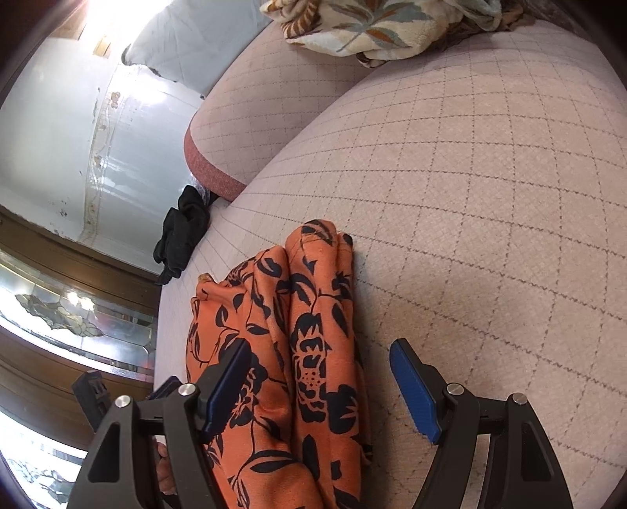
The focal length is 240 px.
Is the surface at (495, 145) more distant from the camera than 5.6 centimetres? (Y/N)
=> Y
